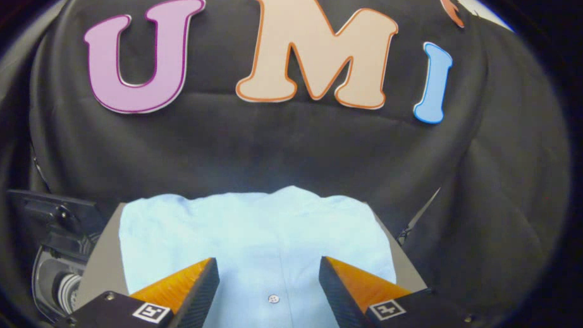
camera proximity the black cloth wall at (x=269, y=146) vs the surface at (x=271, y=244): The surface at (x=271, y=244).
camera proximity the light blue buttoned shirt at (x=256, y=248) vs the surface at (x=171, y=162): The light blue buttoned shirt at (x=256, y=248).
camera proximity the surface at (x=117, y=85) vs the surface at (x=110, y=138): The surface at (x=117, y=85).
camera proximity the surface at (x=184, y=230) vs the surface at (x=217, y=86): The surface at (x=184, y=230).
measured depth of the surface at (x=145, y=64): 285 mm.
